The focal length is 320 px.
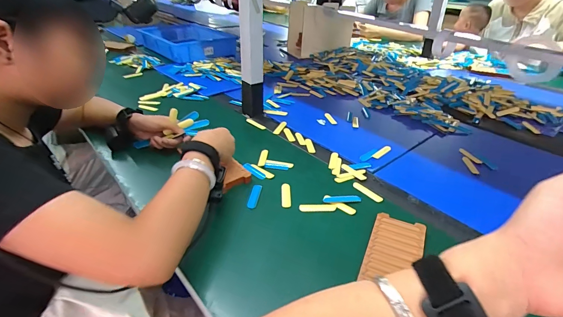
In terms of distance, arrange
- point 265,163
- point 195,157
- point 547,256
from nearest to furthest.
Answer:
point 547,256 < point 195,157 < point 265,163

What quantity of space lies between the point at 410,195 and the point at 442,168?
129 millimetres

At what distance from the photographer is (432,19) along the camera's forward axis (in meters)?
1.22

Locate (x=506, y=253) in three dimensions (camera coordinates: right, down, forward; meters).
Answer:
(0.153, 0.064, 0.210)

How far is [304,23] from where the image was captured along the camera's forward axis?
1.21 m

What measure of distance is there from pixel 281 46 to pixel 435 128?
2.811 feet

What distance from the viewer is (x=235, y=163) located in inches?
23.55

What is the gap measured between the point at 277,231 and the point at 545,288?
34.9 cm

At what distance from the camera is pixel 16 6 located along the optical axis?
447mm

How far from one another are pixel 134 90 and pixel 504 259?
113.9 centimetres

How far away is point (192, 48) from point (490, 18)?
4.484ft

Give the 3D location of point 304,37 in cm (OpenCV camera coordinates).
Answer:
(9.1, -47.8, 123.2)

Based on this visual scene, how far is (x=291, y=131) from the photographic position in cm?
74.7

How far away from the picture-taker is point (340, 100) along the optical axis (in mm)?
907

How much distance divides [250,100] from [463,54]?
1035 millimetres

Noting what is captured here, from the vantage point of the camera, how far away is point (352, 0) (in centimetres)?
202.0

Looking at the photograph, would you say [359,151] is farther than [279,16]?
No

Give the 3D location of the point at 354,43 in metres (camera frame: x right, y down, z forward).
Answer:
(0.354, -0.555, 1.503)

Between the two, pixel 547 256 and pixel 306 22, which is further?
pixel 306 22

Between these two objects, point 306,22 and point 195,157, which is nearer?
point 195,157

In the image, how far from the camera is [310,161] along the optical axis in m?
0.65

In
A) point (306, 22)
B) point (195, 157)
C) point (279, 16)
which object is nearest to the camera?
point (195, 157)

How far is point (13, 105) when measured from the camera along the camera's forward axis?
483mm
